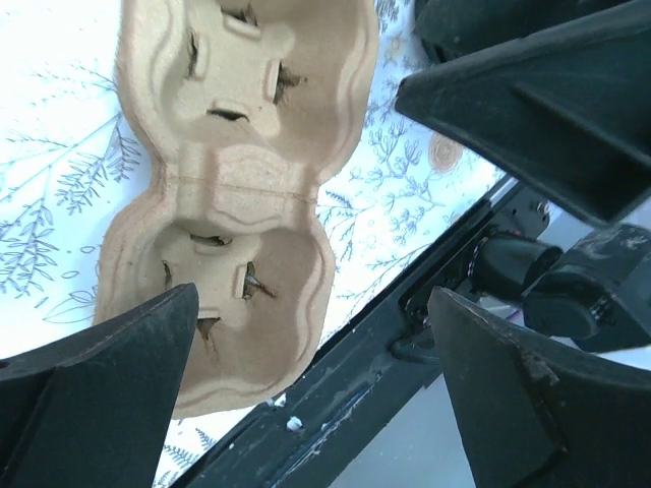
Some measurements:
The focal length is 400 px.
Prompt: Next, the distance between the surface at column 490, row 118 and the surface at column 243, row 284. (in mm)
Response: 149 mm

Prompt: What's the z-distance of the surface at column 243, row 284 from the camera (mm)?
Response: 222 mm

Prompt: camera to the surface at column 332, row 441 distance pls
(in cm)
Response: 34.3 cm

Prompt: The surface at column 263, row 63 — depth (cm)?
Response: 19.8 cm

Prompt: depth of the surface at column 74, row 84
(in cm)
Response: 18.3 cm

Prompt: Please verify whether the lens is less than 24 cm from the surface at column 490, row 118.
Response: yes

